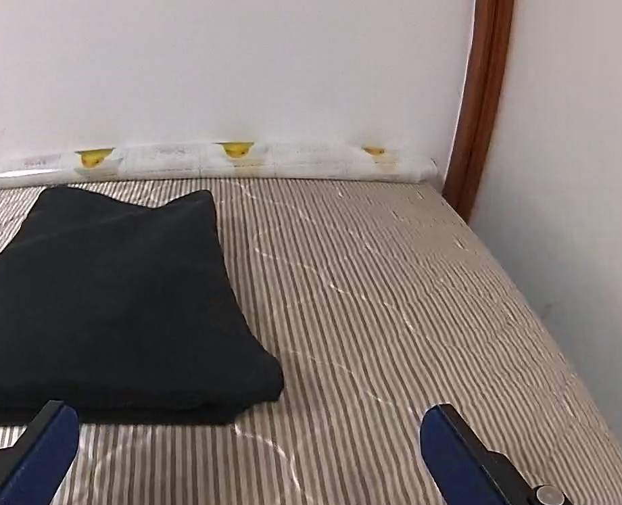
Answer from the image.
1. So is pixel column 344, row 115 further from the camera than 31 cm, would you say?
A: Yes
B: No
A
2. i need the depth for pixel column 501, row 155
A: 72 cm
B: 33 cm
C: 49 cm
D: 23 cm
A
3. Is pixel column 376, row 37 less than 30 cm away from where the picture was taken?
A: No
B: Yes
A
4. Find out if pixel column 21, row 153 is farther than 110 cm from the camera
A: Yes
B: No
B
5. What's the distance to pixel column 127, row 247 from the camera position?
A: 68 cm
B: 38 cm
B
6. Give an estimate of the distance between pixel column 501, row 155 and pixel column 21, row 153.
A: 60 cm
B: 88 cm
B
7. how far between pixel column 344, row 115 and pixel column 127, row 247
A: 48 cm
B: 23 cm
A
